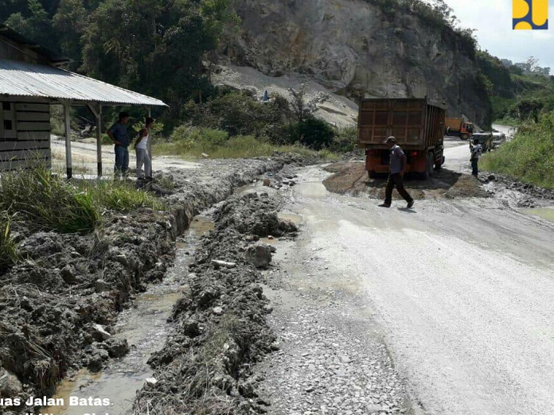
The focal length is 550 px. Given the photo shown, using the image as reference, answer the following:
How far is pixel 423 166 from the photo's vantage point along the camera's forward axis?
17742 mm

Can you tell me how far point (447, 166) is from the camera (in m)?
24.0

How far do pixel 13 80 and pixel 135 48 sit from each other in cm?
2580

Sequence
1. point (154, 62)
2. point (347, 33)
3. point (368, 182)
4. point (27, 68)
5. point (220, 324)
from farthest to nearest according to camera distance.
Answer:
point (347, 33) > point (154, 62) > point (368, 182) > point (27, 68) > point (220, 324)

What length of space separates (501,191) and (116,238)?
1303 centimetres

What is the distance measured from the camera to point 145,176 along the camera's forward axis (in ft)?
45.1

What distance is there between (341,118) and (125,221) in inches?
1312

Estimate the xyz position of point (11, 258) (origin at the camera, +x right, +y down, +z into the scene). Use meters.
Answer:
(-3.29, 0.64, 6.69)

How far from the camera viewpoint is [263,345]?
5.46 meters

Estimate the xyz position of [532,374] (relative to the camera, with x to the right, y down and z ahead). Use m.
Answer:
(2.22, 1.45, 4.78)

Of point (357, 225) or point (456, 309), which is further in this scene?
point (357, 225)

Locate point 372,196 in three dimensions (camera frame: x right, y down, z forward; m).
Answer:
(2.70, -0.30, 15.54)

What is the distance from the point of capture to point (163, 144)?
29147 mm

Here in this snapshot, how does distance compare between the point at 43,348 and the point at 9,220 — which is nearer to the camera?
the point at 43,348

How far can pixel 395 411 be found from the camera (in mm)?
4289

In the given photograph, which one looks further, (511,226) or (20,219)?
(511,226)

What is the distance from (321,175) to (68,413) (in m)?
17.4

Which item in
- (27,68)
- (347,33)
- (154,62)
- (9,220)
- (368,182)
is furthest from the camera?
(347,33)

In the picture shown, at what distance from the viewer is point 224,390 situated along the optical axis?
428cm

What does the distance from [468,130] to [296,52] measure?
16403mm

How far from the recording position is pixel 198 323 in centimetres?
581

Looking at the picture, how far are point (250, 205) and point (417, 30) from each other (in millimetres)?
46388

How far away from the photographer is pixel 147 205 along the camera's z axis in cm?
1058
